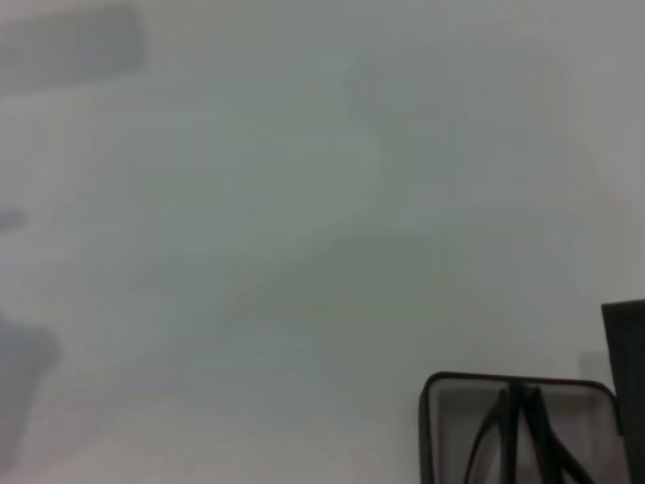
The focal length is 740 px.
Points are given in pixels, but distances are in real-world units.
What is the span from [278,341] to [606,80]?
0.205m

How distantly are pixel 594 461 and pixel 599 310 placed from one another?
6.5 cm

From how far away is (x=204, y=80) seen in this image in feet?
1.097

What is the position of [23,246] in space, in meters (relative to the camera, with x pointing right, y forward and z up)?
(-0.113, 0.282, -0.002)

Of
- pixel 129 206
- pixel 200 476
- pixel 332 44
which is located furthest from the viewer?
pixel 332 44

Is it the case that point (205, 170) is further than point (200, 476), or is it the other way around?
point (205, 170)

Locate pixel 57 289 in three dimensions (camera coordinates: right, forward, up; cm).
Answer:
(-9.8, 27.3, -1.8)

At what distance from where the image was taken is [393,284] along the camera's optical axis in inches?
11.32

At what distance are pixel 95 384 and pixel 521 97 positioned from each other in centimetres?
22.5

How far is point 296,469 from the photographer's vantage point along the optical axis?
9.69 inches

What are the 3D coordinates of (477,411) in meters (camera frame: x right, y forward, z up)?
(0.054, 0.260, -0.059)

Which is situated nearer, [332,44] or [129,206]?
[129,206]

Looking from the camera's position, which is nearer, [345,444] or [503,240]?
[345,444]

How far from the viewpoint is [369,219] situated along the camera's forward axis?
30.3 cm

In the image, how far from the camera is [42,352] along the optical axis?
0.853 ft

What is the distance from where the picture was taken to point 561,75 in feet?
1.167

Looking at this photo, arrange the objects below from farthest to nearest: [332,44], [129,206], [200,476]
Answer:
[332,44], [129,206], [200,476]

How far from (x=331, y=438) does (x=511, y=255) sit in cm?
10.6

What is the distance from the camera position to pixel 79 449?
0.243m

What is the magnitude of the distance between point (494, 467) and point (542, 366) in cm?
4.5

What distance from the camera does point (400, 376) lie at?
26.8cm

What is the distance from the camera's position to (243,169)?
31.0cm

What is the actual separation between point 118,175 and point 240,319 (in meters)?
0.082
